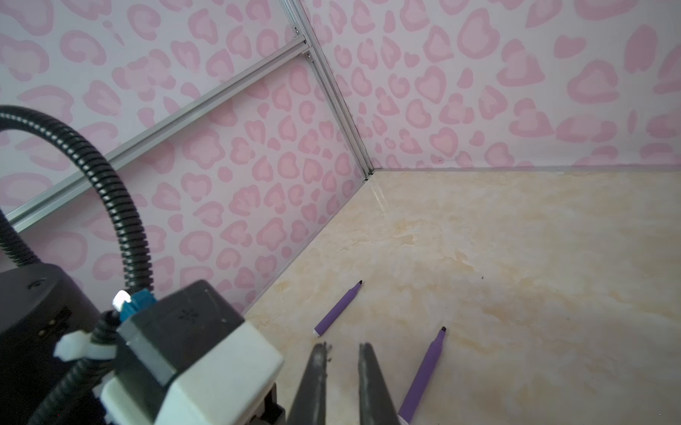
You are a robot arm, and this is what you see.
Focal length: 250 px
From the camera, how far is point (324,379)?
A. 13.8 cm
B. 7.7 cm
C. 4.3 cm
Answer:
B
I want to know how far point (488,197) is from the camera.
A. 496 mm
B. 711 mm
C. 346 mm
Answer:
A
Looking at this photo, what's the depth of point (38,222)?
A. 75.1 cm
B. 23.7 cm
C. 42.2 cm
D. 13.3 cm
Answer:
C
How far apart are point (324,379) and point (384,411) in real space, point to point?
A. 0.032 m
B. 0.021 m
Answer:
B
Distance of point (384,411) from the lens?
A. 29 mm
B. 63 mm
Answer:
B
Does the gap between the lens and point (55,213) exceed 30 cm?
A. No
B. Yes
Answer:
B
